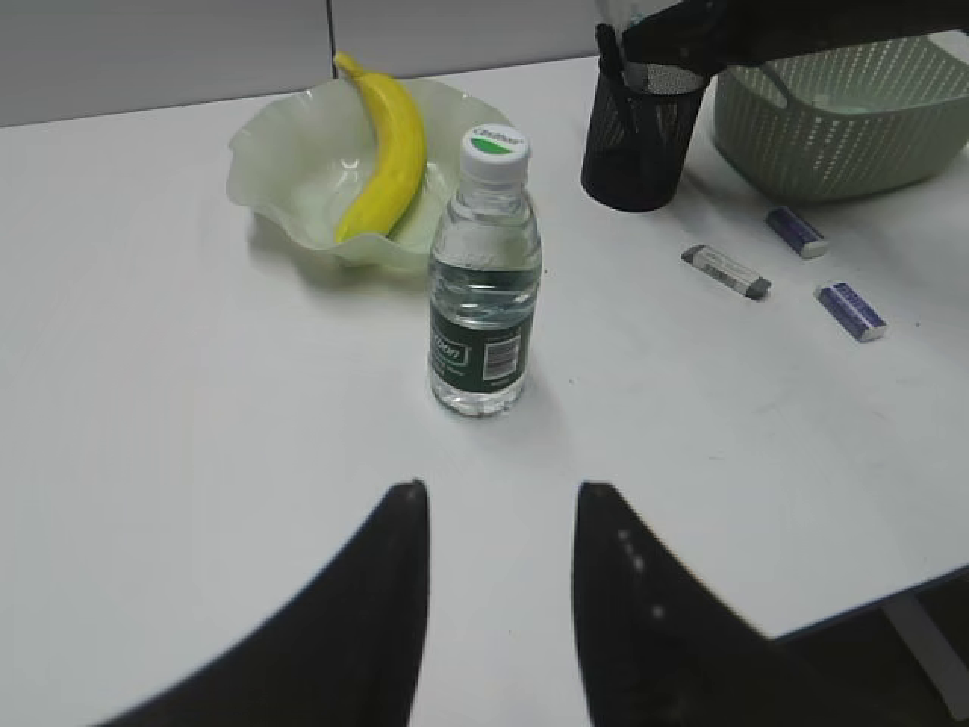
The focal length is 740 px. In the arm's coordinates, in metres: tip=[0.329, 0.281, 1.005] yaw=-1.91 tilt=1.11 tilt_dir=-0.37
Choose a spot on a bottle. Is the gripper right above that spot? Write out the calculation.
Bottle: pixel (485, 280)
Spot straight below the gripper: below the image
Error right in the image ≈ 0.006 m
Error up in the image ≈ 0.210 m
Image right, in the arm's axes = (cos(yaw), sin(yaw)) = (cos(-1.91), sin(-1.91)) = (-0.333, -0.943)
Image up, in the arm's axes = (-sin(yaw), cos(yaw)) = (0.943, -0.333)
Move = error right × image right + error up × image up = 0.006 × (-0.333, -0.943) + 0.210 × (0.943, -0.333) = (0.196, -0.076) m
Goal = tip + move = (0.329, 0.281) + (0.196, -0.076) = (0.525, 0.205) m
Distance to move = √(0.196² + (-0.076)²) = 0.210 m
Lined up (within 0.02 m)? 0.210 ≥ 0.02, so no
